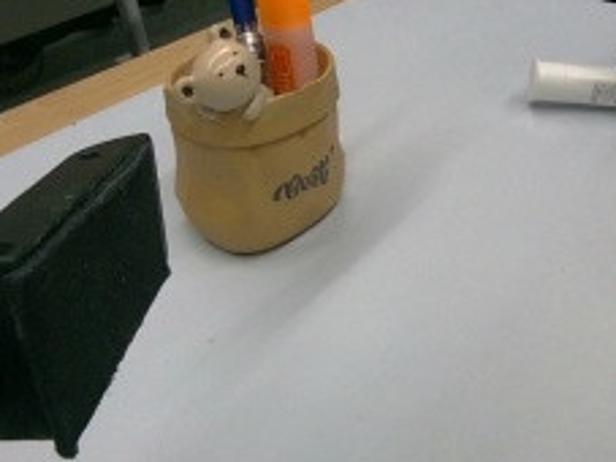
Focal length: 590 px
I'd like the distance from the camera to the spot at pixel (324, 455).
It's roughly 21cm from the lens.
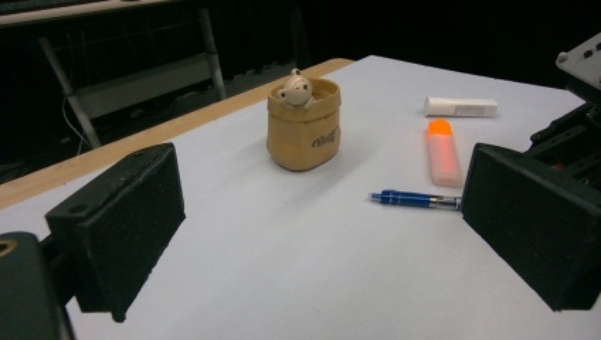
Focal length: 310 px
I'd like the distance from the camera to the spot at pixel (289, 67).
It's roughly 268cm from the lens.
